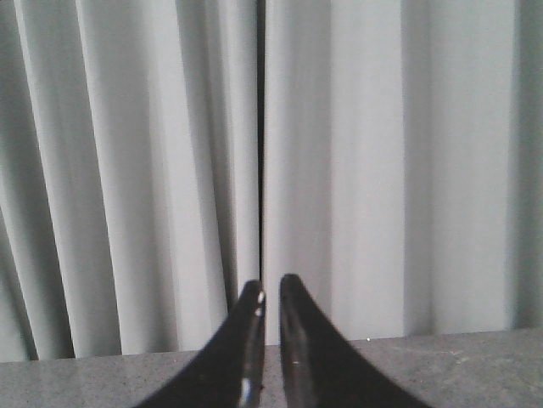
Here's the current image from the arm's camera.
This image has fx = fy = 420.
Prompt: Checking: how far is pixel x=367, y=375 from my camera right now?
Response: 68 mm

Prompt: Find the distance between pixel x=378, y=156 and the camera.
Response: 656 mm

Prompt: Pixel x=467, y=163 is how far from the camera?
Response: 670 mm

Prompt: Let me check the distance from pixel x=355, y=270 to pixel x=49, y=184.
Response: 515 mm

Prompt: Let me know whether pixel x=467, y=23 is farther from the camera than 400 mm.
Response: yes

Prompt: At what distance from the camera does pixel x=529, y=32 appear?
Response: 628 mm

